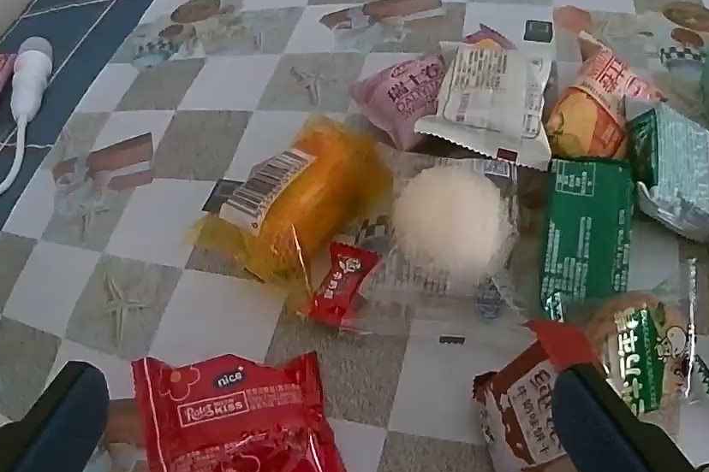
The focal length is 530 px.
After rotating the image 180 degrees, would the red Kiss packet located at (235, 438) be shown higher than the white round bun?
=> Yes
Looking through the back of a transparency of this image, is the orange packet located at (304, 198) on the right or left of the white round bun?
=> Right
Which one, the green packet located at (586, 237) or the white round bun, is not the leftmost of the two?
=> The green packet
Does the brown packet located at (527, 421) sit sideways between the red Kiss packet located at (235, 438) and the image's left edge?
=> No
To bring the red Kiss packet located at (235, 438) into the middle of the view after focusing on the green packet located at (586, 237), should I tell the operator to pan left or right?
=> Left
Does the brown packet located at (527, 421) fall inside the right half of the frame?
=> Yes
